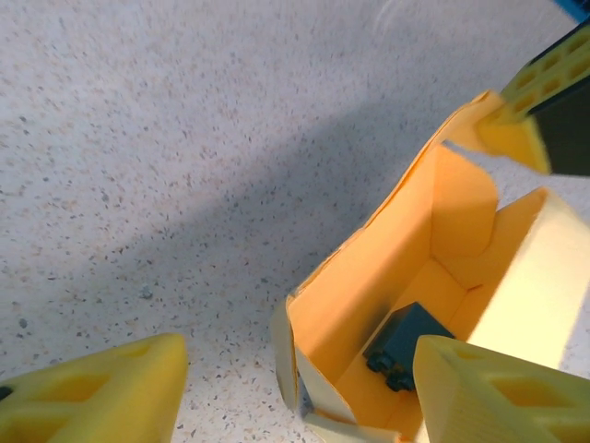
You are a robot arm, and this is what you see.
Can you tell how far the box located at (369, 277) is from the camera?
Options: 4.9 centimeters | 19.8 centimeters | 9.8 centimeters
19.8 centimeters
Could you estimate how much farther the spot at pixel (217, 65) is from the camera than the spot at pixel (411, 212)?
Options: 18.8 centimeters | 5.0 centimeters | 2.5 centimeters | 9.7 centimeters
9.7 centimeters
Find the depth of the spot at pixel (303, 428).
Options: 20.4 centimeters | 10.3 centimeters | 5.2 centimeters
20.4 centimeters
Which one's further back, the spot at pixel (359, 303) or the spot at pixel (117, 69)?
Options: the spot at pixel (117, 69) | the spot at pixel (359, 303)
the spot at pixel (117, 69)
Estimate the distance between the camera and the spot at pixel (320, 429).
Options: 8.6 centimeters | 39.8 centimeters | 4.0 centimeters | 18.5 centimeters
18.5 centimeters
How far away from the viewer does the spot at pixel (40, 293) sit?
Options: 20.3 centimeters | 11.9 centimeters
20.3 centimeters
Can you estimate how far the box located at (369, 277) is from the spot at pixel (117, 69)?
Options: 12.7 centimeters | 25.1 centimeters
25.1 centimeters
